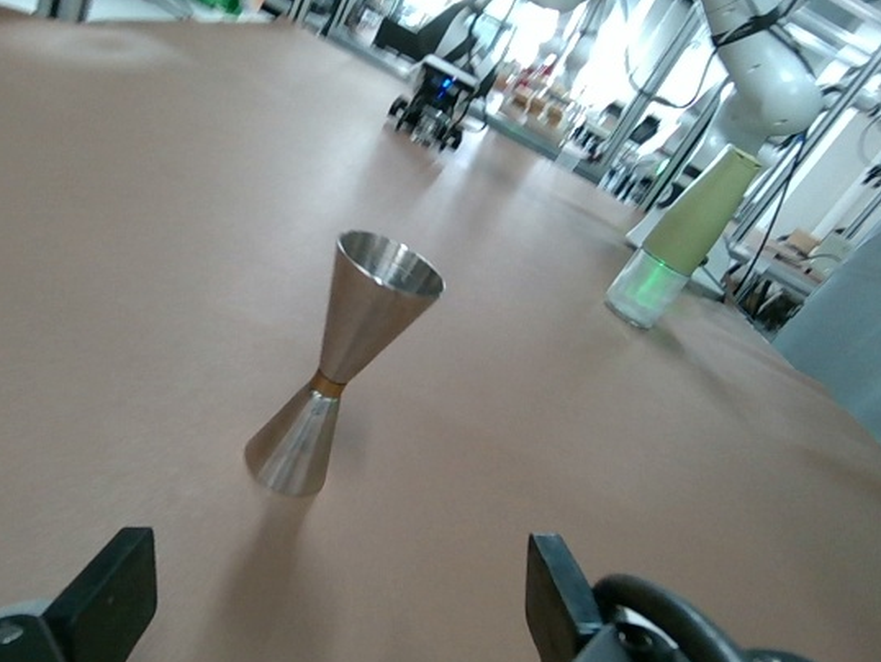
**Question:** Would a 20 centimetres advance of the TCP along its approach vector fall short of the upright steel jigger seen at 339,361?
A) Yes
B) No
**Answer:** B

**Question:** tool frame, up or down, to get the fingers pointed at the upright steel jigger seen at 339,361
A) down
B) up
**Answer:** B

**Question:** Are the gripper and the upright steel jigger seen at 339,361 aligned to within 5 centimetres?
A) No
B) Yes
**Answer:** B

